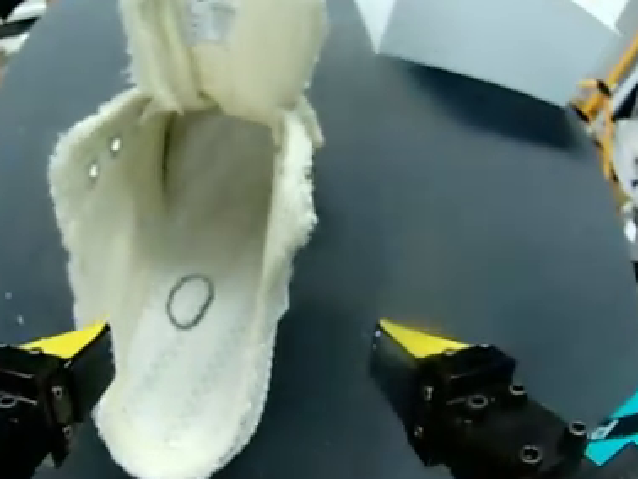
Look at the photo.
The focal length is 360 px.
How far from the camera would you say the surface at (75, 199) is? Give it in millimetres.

104 millimetres

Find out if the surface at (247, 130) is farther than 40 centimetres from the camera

no

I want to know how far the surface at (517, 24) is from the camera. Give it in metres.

0.270 metres

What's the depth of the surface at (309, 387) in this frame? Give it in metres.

0.184 metres

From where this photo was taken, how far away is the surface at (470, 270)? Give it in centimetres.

23.7 centimetres

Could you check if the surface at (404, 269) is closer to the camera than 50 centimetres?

yes

